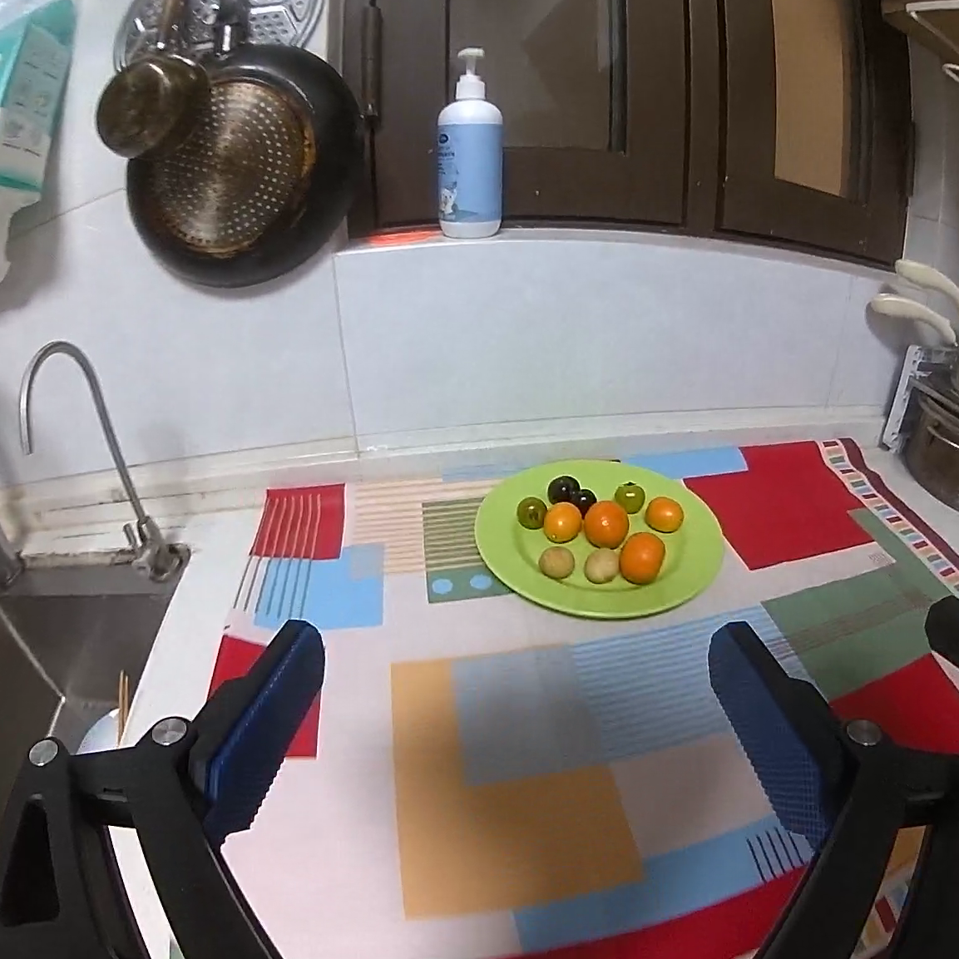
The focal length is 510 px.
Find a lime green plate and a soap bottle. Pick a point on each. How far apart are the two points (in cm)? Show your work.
Lime green plate: pixel (694, 579), depth ≈ 38.5 cm
Soap bottle: pixel (471, 163), depth ≈ 38.3 cm
Difference across the image ≈ 40.0 cm
Depth difference = 38.5 − 38.3 = 0.2 cm
Straight-line distance = √(difference across the image² + depth difference²) = √(40.0² + 0.2²) = 40.0 cm
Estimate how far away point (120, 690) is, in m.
0.301
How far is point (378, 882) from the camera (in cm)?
20.2
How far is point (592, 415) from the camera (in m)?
0.537
